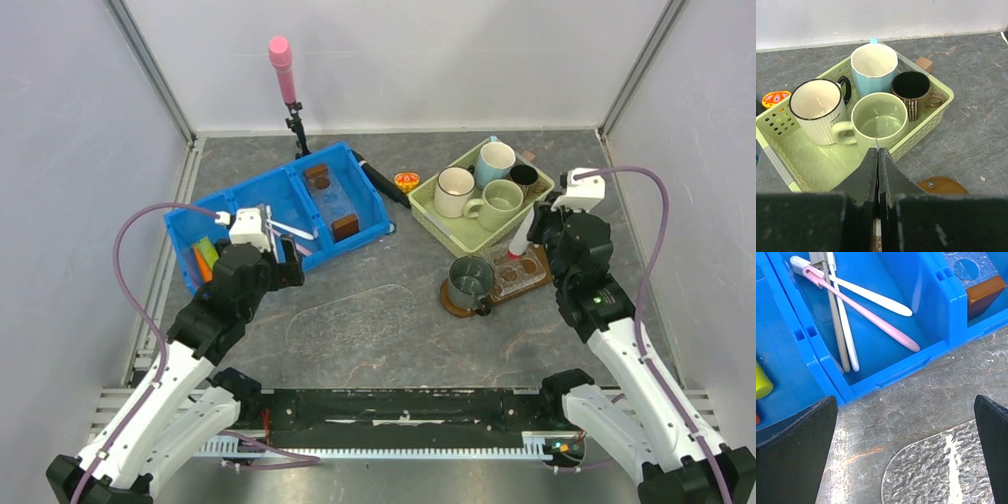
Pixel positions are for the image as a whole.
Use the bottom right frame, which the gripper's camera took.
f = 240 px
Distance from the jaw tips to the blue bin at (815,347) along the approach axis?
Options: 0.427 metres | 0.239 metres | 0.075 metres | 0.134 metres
0.075 metres

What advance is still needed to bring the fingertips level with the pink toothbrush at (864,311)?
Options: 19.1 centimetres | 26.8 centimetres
19.1 centimetres

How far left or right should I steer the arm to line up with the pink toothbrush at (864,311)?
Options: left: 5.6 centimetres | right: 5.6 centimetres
left: 5.6 centimetres

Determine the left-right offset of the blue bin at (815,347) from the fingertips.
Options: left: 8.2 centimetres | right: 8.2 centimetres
left: 8.2 centimetres

